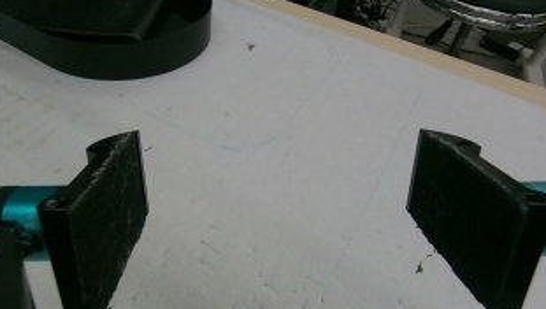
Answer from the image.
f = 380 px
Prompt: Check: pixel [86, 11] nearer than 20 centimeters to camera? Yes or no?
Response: No

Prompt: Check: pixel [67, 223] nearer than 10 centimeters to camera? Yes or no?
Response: Yes

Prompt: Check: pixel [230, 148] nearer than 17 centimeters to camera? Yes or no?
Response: No

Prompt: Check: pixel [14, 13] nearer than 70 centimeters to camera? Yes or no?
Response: Yes

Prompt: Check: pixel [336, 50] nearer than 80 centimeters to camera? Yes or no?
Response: Yes

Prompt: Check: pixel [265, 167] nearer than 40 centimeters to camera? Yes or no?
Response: Yes

